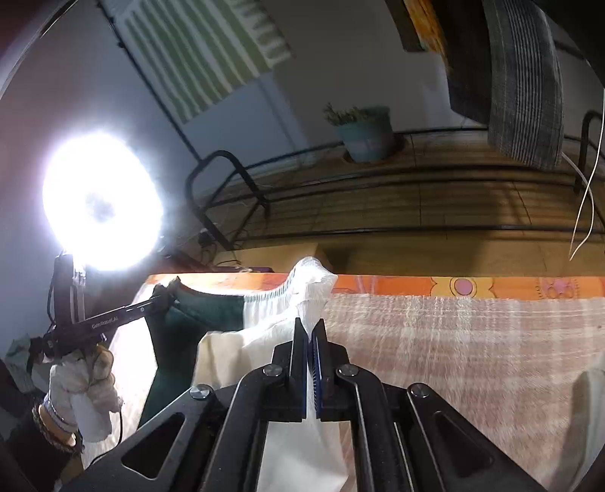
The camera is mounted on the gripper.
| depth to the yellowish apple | Yellowish apple not visible |
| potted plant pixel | (362, 132) |
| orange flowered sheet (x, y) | (472, 285) |
